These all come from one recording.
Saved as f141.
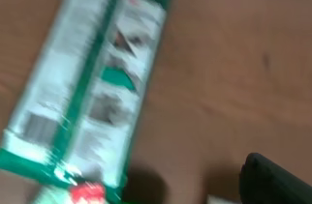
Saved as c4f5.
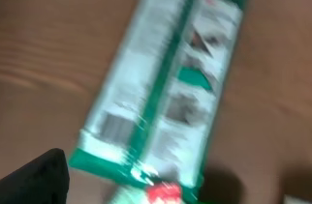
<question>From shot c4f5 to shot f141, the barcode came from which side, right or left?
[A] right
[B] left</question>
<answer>A</answer>
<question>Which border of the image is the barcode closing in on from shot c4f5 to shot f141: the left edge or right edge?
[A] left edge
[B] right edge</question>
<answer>A</answer>
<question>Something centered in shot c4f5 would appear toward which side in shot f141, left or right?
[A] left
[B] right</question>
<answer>A</answer>
